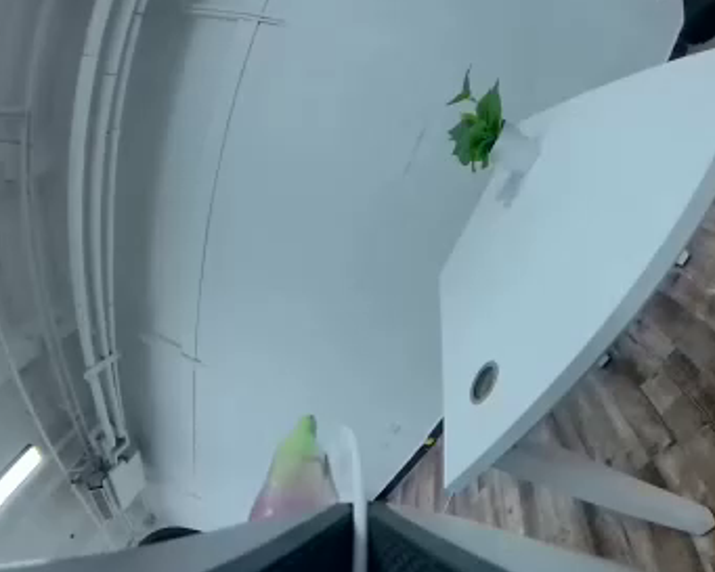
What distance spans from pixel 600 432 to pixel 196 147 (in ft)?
8.536

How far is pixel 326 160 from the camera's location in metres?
1.777

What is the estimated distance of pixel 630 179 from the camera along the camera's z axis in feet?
0.953

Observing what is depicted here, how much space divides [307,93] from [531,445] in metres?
1.903

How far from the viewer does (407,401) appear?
2.247 metres

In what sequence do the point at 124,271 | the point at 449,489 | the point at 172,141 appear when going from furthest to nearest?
the point at 124,271
the point at 172,141
the point at 449,489

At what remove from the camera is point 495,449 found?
317mm

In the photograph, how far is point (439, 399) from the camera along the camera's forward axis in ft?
7.149

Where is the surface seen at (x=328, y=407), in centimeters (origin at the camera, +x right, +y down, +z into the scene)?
(-24.6, 98.3, 243.0)

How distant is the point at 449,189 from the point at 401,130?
1.302 ft

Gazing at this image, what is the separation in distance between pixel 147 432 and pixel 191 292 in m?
2.409

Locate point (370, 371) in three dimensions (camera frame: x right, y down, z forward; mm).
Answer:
(90, 616, 2213)

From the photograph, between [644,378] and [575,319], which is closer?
[575,319]

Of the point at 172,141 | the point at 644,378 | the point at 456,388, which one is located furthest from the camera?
the point at 172,141

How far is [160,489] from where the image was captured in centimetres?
391.3

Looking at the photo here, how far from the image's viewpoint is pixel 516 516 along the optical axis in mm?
1003

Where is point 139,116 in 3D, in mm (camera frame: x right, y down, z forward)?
(-1495, -1249, 1917)

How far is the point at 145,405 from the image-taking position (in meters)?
3.046

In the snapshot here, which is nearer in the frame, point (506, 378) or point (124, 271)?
point (506, 378)

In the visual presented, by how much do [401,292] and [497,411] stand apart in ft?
5.283

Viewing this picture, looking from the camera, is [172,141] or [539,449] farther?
[172,141]

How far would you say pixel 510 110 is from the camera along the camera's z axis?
144.9 centimetres

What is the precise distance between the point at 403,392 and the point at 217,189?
75.26 inches
